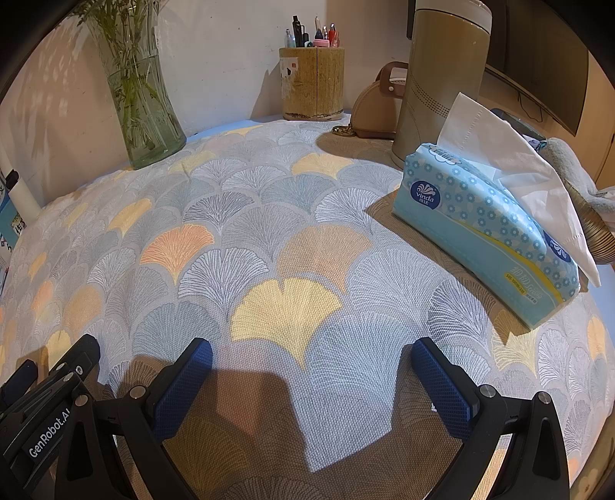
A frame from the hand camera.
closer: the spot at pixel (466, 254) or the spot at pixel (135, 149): the spot at pixel (466, 254)
